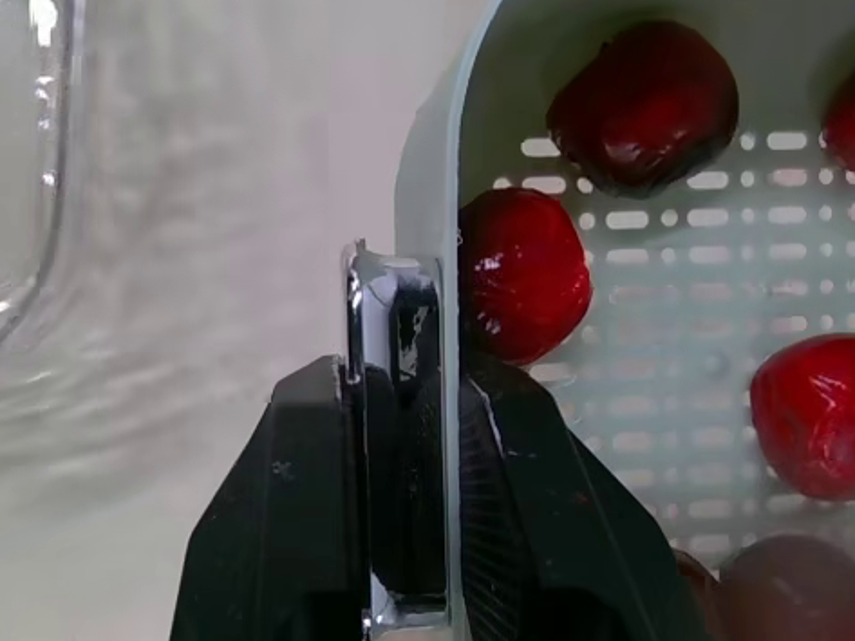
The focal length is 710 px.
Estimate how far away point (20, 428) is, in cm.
20.2
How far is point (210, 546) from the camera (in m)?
0.06
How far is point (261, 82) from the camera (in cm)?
21.1
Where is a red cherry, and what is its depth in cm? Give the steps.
Location: (648, 112)
Endpoints: (595, 58), (702, 165)
Span in the image = sqrt((702 - 595)^2 + (165 - 58)^2) = 151 px
True span: about 2.5 cm
Depth = focal length * true span / span in the image = 710 * 2.5 / 151 = 11.8 cm
